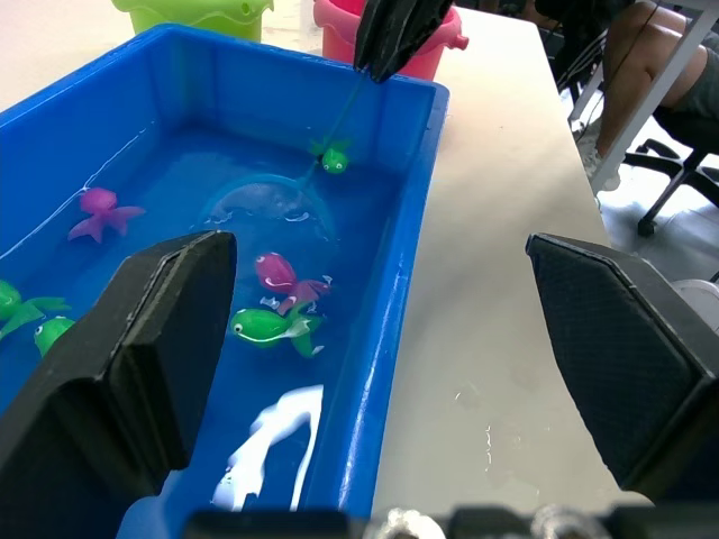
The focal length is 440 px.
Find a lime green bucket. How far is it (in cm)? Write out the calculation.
Location: (226, 19)
Edges: (132, 20), (261, 20)
Size in the image = 261 - 132 = 129 px
True size ≈ 8.6 cm
Depth = focal length * true size / size in the image = 440 * 8.6 / 129 = 29.3 cm
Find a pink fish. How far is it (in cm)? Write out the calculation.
Location: (275, 274)
Edges: (275, 252), (305, 303)
Size in the image = sqrt((305 - 275)^2 + (303 - 252)^2) = 59 px
True size ≈ 2.9 cm
Depth = focal length * true size / size in the image = 440 * 2.9 / 59 = 21.6 cm
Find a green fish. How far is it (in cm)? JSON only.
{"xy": [46, 330], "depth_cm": 17.3}
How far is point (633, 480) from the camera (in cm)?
6.5
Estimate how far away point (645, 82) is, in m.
1.112
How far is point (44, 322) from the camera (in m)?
0.182
